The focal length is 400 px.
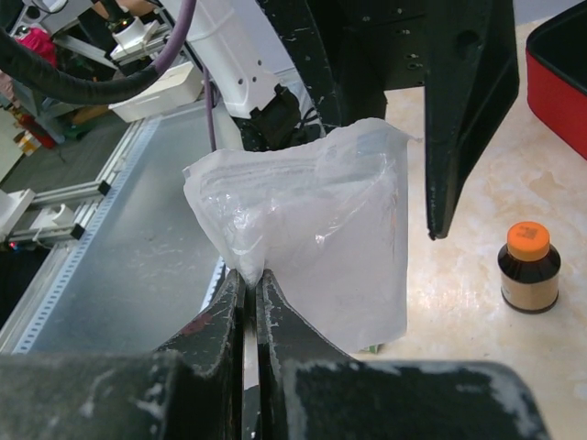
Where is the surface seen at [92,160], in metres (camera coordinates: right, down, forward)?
(-1.562, -0.458, 2.957)

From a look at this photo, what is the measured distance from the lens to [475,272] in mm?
425

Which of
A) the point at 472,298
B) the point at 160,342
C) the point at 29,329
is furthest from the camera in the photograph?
the point at 29,329

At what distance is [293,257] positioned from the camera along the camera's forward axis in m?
0.143

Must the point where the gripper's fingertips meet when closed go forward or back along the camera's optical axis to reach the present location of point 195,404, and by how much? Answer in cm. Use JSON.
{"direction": "back", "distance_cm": 10.9}

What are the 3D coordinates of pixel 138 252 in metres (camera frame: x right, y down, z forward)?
(-0.274, 0.057, 0.678)

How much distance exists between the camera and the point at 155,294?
594 mm

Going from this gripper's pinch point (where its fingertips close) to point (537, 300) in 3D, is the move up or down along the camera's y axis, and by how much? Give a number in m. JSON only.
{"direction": "down", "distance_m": 0.048}

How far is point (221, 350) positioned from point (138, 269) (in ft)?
2.067

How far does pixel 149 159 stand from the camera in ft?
2.848

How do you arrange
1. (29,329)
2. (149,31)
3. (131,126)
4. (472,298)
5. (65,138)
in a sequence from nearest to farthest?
(472,298) < (29,329) < (131,126) < (149,31) < (65,138)

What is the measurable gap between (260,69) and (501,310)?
0.378m

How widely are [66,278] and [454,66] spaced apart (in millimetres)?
777

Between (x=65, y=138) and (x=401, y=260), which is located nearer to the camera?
(x=401, y=260)

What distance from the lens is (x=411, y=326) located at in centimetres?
41.7

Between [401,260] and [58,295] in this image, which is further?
[58,295]

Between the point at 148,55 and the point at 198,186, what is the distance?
140.7cm

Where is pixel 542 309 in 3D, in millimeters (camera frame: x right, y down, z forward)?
(225, 81, 374)

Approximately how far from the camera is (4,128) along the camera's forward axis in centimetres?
384.3

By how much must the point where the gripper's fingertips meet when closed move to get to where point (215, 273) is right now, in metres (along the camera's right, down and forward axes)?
(-0.098, 0.056, 0.421)

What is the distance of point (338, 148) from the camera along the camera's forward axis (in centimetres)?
14.5

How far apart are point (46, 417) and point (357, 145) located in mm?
131

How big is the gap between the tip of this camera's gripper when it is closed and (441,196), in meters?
0.083

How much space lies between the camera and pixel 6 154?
3.762m

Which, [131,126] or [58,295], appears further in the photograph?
[131,126]

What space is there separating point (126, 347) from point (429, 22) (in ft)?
1.848

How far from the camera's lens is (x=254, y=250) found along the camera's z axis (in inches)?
5.22
